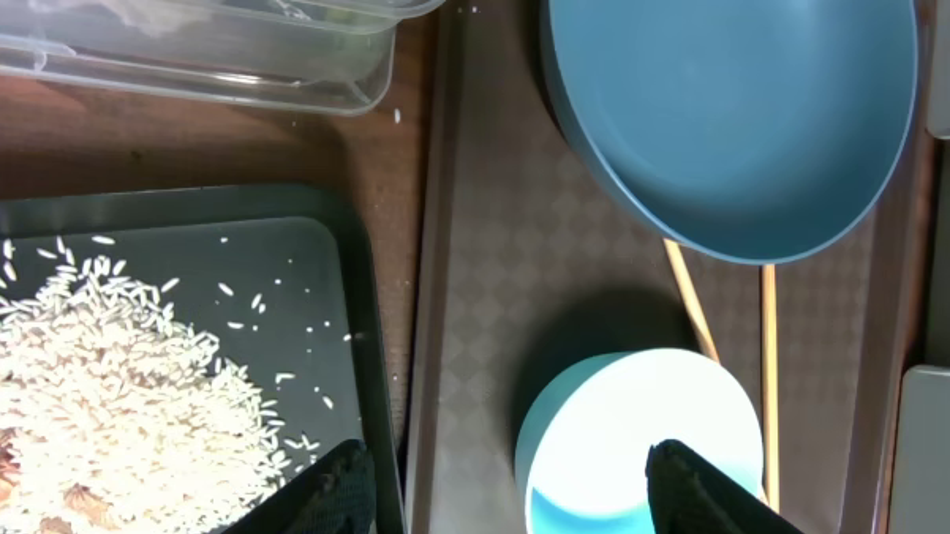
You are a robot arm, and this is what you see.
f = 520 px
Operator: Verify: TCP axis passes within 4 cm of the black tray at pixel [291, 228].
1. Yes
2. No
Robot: 2
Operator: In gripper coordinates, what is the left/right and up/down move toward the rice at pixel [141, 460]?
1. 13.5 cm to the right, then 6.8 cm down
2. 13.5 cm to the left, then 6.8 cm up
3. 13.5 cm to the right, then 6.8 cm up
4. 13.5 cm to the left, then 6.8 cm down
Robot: 4
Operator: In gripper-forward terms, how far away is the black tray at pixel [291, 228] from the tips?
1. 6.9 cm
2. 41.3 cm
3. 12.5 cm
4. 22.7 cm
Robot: 3
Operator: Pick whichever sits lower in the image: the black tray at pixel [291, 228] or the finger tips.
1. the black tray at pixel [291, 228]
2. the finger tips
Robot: 2
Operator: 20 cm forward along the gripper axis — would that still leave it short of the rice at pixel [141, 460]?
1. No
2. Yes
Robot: 1
